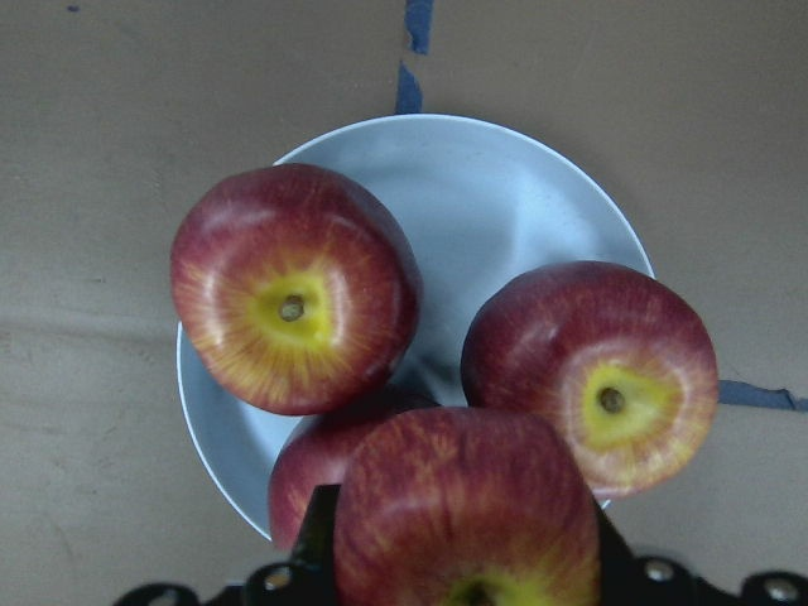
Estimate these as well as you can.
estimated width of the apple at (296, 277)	7.0 cm
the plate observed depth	22.4 cm
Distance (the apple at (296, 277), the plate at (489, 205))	9.3 cm
